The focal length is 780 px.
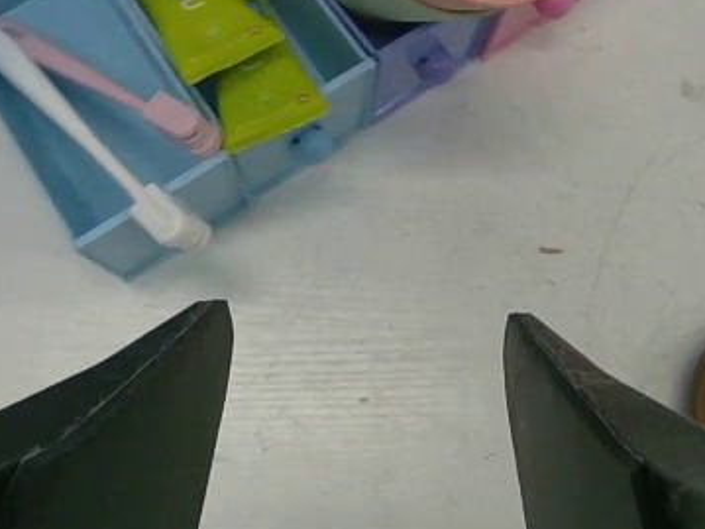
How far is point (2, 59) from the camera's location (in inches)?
14.64

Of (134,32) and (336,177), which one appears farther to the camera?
(336,177)

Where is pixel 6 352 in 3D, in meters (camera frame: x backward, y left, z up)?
(-0.379, 0.165, -0.042)

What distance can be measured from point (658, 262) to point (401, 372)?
0.486 feet

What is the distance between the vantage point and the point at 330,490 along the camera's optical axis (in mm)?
368

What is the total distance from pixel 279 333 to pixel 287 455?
5.8cm

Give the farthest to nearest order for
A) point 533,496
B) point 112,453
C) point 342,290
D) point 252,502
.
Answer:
point 342,290 → point 252,502 → point 533,496 → point 112,453

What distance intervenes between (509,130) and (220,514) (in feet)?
0.797

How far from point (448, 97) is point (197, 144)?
16.1cm

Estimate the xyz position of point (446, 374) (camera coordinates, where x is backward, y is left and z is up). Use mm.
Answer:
(-382, -47, -54)

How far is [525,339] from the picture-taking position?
0.428ft

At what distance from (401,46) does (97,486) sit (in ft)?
0.928

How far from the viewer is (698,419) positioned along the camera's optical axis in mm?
355

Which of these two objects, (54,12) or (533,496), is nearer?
(533,496)

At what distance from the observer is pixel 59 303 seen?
385mm

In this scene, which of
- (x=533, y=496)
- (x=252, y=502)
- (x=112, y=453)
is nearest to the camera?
(x=112, y=453)

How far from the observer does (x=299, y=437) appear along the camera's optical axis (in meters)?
0.373

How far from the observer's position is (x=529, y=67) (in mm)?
423

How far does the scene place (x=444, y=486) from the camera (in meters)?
0.370

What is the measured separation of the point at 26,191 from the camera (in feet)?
1.304

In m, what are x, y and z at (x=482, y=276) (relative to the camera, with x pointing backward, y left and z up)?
(-0.395, -0.067, -0.006)

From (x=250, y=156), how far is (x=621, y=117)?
0.694 ft

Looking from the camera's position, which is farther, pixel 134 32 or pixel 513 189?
pixel 513 189
